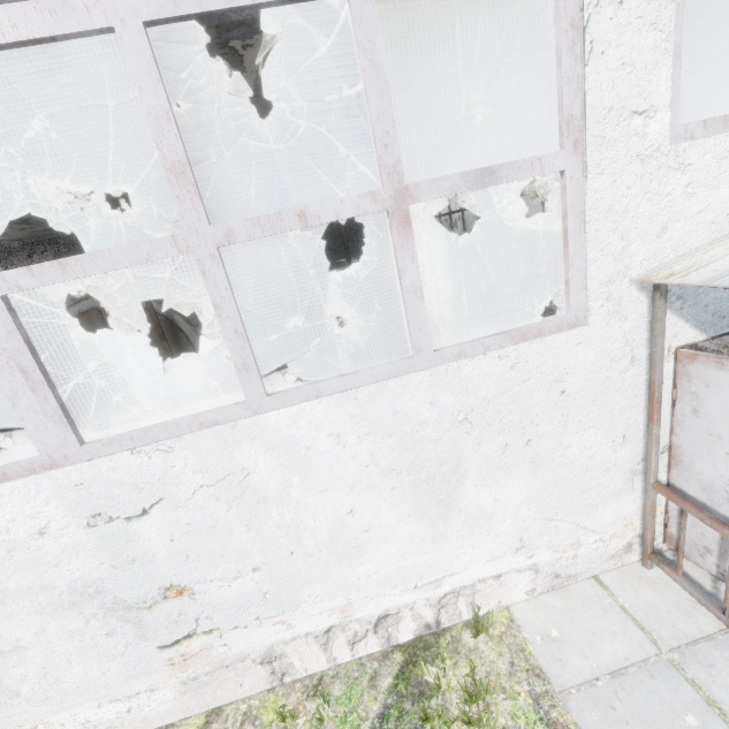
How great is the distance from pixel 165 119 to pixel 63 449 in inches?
88.3

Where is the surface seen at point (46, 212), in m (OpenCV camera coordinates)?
(-11.45, -5.48, 13.34)

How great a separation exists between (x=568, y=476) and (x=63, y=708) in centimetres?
481

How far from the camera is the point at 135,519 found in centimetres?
275

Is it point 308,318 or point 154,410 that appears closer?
point 154,410

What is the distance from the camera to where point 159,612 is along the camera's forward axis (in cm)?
301

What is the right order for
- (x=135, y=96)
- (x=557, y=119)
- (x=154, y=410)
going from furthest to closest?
(x=154, y=410) → (x=135, y=96) → (x=557, y=119)

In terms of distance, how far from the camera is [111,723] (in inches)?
128

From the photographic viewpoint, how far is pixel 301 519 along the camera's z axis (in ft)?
9.83

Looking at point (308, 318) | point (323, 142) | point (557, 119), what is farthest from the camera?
point (308, 318)

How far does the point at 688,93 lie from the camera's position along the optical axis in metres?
6.40

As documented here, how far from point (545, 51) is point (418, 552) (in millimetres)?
11646

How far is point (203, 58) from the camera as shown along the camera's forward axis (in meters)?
6.07

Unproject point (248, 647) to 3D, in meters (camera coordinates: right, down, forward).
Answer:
(-1.04, 2.53, 3.28)

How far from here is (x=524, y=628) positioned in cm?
347

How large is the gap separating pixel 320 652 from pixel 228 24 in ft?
26.4

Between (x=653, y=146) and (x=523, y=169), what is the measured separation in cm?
98

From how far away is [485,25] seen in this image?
23.4 ft

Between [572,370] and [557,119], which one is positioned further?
[572,370]

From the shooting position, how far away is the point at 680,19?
2.45m

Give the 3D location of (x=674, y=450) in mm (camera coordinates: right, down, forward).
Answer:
(2913, 813, 3452)

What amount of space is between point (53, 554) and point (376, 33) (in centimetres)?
413

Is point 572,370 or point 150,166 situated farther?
point 150,166
